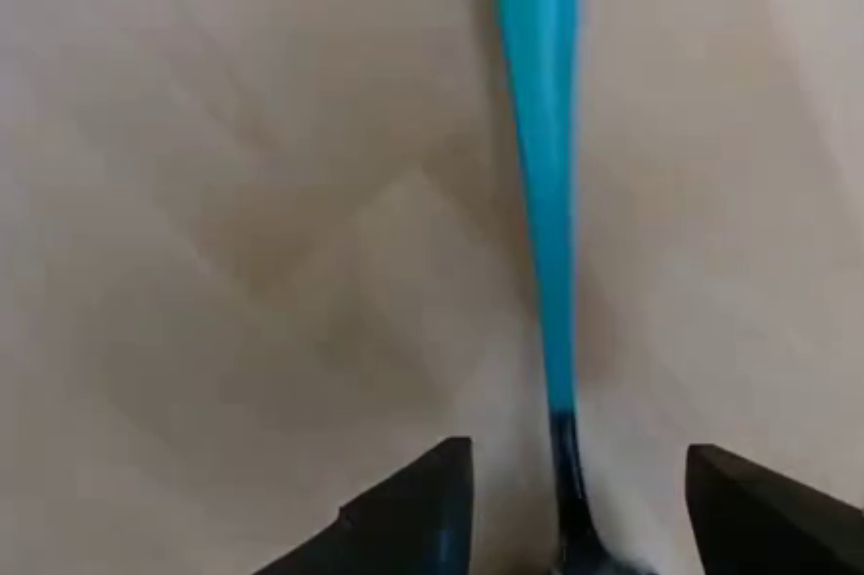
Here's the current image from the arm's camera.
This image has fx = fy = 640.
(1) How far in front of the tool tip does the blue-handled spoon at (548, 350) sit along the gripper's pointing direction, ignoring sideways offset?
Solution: 0.009 m
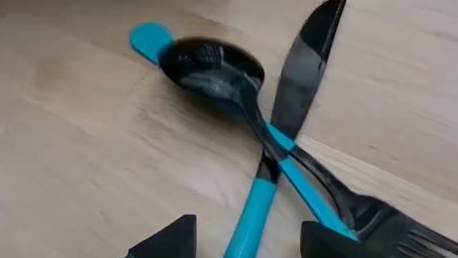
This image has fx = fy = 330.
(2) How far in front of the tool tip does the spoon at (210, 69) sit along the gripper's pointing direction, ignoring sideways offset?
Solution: 0.058 m
